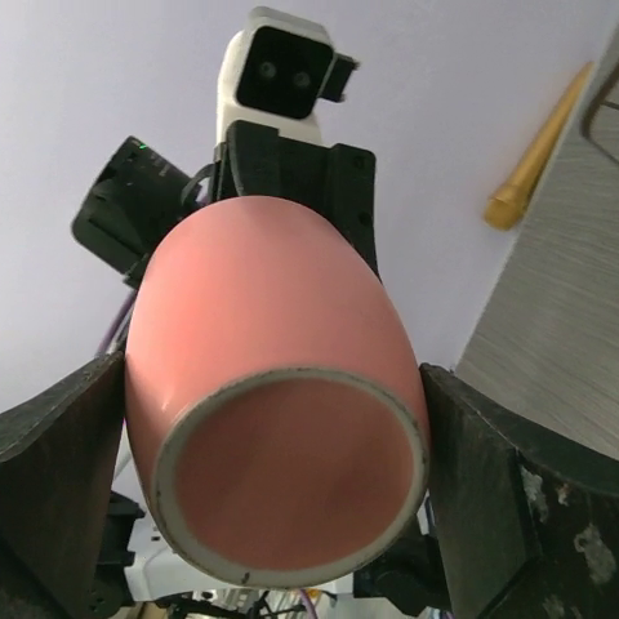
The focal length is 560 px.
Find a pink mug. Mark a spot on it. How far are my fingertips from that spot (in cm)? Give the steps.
Where the fingertips would meet: at (271, 374), depth ≈ 14.9 cm
Pink mug: at (277, 413), depth ≈ 10.3 cm
Forward = object depth − fingertip depth = 10.3 − 14.9 = -4.6 cm
Right of the fingertips ≈ 0.2 cm
Down from the fingertips ≈ 0.2 cm
Straight-line distance = √(forward² + right² + down²) = √((-4.6)² + 0.2² + 0.2²) = 4.6 cm
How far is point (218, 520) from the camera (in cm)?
11.1
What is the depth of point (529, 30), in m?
0.690
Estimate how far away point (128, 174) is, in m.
0.317
